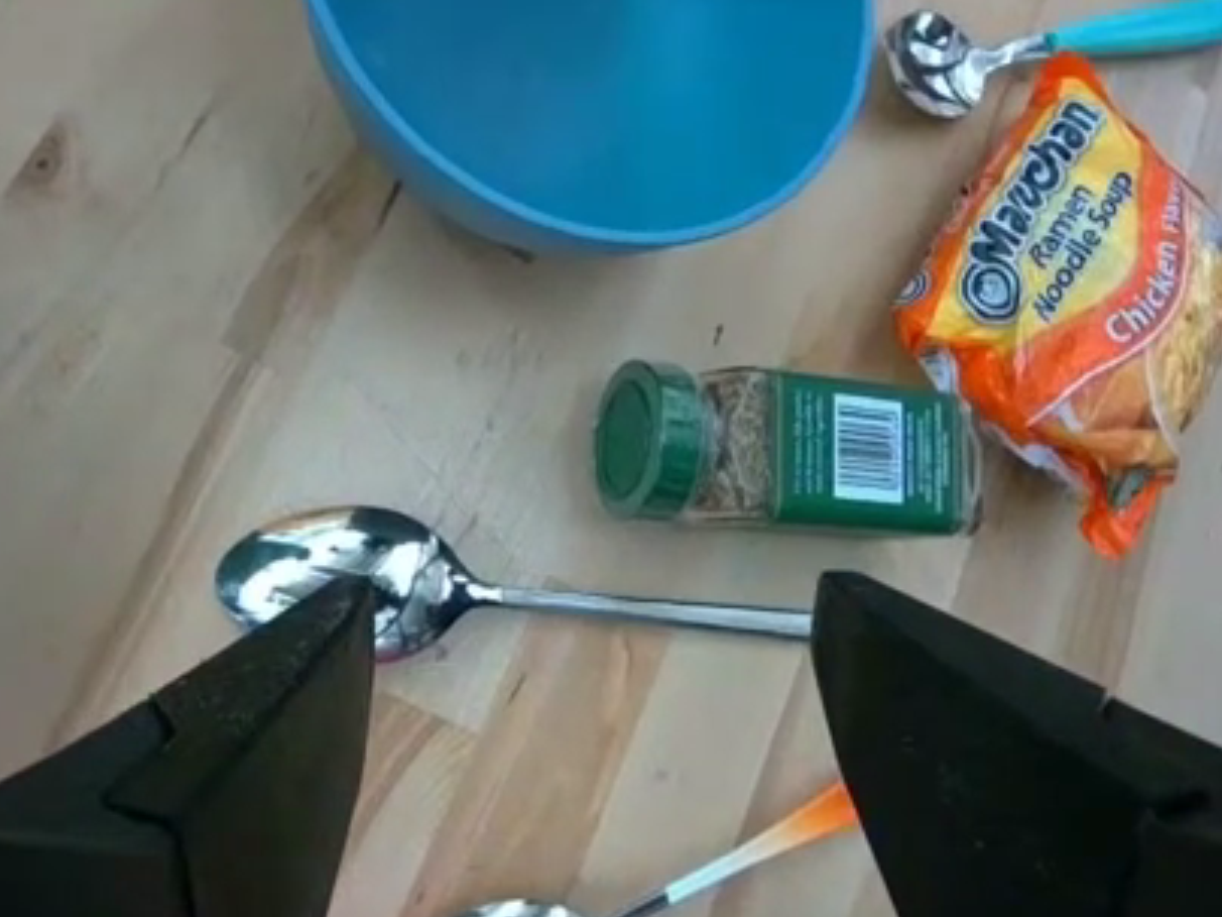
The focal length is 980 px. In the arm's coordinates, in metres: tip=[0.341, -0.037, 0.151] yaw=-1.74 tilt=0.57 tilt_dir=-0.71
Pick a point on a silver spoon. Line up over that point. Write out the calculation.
Silver spoon: pixel (376, 543)
Where the gripper would land: (359, 590)
Offset right in the image ≈ 0.003 m
Offset up in the image ≈ 0.013 m
Image right, in the arm's axes = (cos(yaw), sin(yaw)) = (cos(-1.74), sin(-1.74)) = (-0.168, -0.986)
Image up, in the arm's axes = (-sin(yaw), cos(yaw)) = (0.986, -0.168)
Move = offset right × image right + offset up × image up = 0.003 × (-0.168, -0.986) + 0.013 × (0.986, -0.168) = (0.012, -0.005) m
New position = tip + move = (0.341, -0.037) + (0.012, -0.005) = (0.353, -0.042) m
Distance to move = √(0.012² + (-0.005)²) = 0.013 m
Already lined up (within 0.02 m)? 0.013 < 0.02, so yes
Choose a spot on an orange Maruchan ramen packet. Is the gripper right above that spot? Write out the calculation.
Orange Maruchan ramen packet: pixel (1078, 298)
Where the gripper would land: (359, 590)
Offset right in the image ≈ 0.219 m
Offset up in the image ≈ 0.088 m
Image right, in the arm's axes = (cos(yaw), sin(yaw)) = (cos(-1.74), sin(-1.74)) = (-0.168, -0.986)
Image up, in the arm's axes = (-sin(yaw), cos(yaw)) = (0.986, -0.168)
Move = offset right × image right + offset up × image up = 0.219 × (-0.168, -0.986) + 0.088 × (0.986, -0.168) = (0.050, -0.231) m
New position = tip + move = (0.341, -0.037) + (0.050, -0.231) = (0.391, -0.268) m
Distance to move = √(0.050² + (-0.231)²) = 0.236 m
Lined up (within 0.02 m)? 0.236 ≥ 0.02, so no
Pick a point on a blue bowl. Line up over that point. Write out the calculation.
Blue bowl: pixel (594, 43)
Where the gripper would land: (359, 590)
Offset right in the image ≈ 0.067 m
Offset up in the image ≈ 0.164 m
Image right, in the arm's axes = (cos(yaw), sin(yaw)) = (cos(-1.74), sin(-1.74)) = (-0.168, -0.986)
Image up, in the arm's axes = (-sin(yaw), cos(yaw)) = (0.986, -0.168)
Move = offset right × image right + offset up × image up = 0.067 × (-0.168, -0.986) + 0.164 × (0.986, -0.168) = (0.150, -0.094) m
New position = tip + move = (0.341, -0.037) + (0.150, -0.094) = (0.491, -0.131) m
Distance to move = √(0.150² + (-0.094)²) = 0.177 m
Already lined up (within 0.02 m)? 0.177 ≥ 0.02, so no
